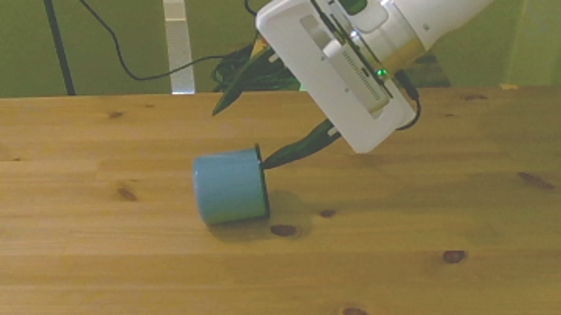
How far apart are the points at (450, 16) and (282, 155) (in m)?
0.23
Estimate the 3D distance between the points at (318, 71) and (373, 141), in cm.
10.4
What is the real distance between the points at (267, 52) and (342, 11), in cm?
9.1
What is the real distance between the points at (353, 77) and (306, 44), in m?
0.06
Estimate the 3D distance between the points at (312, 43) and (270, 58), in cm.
4.8
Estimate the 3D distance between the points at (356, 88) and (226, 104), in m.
0.14
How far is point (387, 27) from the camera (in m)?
0.62
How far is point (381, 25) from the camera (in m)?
0.62
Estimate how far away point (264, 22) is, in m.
0.64
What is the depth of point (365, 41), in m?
0.62
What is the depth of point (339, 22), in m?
0.63
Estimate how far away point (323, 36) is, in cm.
64.8
